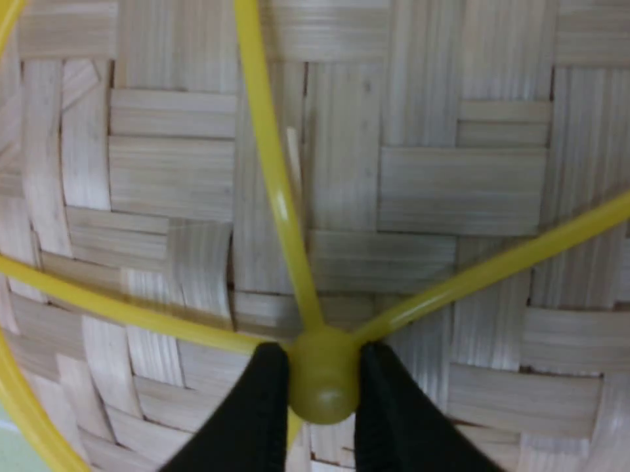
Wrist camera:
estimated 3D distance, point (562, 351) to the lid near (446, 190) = 1.6 inches
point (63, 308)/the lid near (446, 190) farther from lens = point (63, 308)
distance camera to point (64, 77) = 5.1 inches
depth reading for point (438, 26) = 4.2 inches
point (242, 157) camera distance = 4.8 inches
